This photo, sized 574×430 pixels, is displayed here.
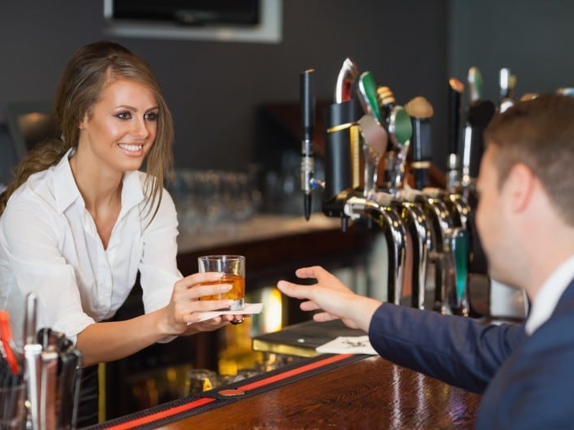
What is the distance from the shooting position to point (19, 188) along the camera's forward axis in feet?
7.31

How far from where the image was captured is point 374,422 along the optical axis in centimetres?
170

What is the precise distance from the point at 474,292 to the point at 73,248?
1.36m

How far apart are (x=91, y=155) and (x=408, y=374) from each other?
36.9 inches

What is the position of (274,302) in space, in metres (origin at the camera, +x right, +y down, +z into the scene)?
(-0.06, 0.42, 4.50)

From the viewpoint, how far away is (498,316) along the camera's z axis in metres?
2.67

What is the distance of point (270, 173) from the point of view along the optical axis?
5.30 metres

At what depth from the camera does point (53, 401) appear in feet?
4.57

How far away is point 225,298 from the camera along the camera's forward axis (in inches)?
75.1

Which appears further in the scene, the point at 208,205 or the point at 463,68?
the point at 463,68

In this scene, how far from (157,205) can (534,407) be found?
56.5 inches

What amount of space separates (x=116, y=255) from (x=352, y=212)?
0.61m

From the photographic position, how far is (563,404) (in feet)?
3.82

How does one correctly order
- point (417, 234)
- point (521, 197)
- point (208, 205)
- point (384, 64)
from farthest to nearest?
point (384, 64), point (208, 205), point (417, 234), point (521, 197)

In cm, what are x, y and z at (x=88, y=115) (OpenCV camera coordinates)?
(-48, -24, 228)

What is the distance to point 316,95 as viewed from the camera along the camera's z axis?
5.57 meters

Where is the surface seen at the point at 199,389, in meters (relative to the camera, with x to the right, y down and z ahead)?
(-0.20, 0.40, 2.14)

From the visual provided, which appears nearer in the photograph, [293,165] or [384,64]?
[293,165]

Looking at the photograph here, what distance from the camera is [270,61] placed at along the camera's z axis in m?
5.33

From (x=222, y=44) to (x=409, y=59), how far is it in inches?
75.4

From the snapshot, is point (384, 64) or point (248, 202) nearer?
point (248, 202)

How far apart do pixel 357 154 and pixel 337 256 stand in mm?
2610

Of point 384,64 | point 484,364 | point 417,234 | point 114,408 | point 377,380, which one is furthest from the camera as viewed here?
point 384,64
